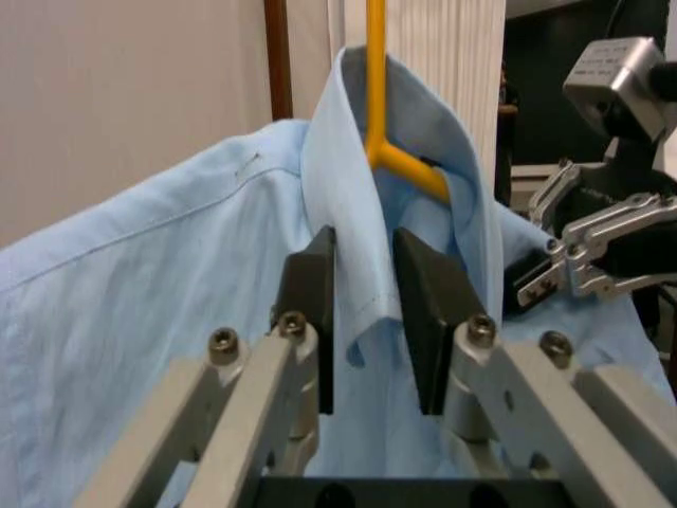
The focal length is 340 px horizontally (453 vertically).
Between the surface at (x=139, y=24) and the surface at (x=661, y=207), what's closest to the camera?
the surface at (x=661, y=207)
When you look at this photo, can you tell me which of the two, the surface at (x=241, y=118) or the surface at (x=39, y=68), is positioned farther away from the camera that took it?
the surface at (x=241, y=118)
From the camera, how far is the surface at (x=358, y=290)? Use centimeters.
13.3 centimeters
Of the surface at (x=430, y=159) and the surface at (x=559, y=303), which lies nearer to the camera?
the surface at (x=430, y=159)
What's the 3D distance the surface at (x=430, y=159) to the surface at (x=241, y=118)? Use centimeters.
71.8 centimeters
